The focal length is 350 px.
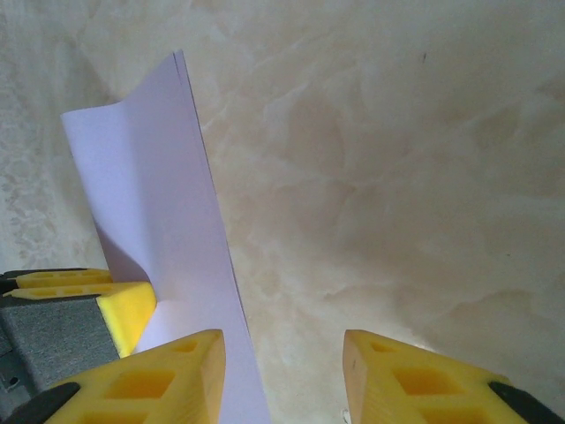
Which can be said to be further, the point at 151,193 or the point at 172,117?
the point at 151,193

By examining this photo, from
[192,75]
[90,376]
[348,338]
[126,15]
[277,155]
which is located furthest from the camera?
[126,15]

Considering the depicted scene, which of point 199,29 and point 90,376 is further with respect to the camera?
point 199,29

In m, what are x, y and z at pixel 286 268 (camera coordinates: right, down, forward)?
(0.001, 0.019, 0.126)

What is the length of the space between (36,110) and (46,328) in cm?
22.2

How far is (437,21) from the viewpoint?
79 millimetres

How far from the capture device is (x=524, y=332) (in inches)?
3.10

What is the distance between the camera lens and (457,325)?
3.49 inches

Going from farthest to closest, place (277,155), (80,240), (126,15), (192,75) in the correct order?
(80,240)
(126,15)
(192,75)
(277,155)

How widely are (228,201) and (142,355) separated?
0.08 meters

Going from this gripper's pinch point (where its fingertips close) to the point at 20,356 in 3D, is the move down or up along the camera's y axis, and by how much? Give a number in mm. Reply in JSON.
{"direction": "down", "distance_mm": 22}

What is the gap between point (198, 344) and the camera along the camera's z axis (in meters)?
0.08

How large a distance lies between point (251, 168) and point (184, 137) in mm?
43

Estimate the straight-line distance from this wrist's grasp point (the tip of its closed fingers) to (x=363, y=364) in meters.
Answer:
0.03

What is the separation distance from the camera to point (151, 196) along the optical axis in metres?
0.18

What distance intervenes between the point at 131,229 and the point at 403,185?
0.542 feet

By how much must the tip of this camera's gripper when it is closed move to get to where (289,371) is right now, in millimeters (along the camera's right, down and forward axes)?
(2, 26, 43)

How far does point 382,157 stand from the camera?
0.09 m

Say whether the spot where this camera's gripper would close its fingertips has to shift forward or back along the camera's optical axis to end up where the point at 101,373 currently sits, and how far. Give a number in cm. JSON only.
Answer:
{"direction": "back", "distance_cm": 2.6}

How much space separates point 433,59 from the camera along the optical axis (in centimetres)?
8.1

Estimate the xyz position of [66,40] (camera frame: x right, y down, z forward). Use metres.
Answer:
(-0.137, -0.111, 0.217)

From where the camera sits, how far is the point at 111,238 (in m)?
0.22

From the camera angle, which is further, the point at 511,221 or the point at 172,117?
the point at 172,117

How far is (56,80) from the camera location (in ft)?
0.79

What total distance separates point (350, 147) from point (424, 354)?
0.06m

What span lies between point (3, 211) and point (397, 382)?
552 mm

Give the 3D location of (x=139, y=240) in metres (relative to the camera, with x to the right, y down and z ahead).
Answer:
(-0.083, 0.014, 0.200)
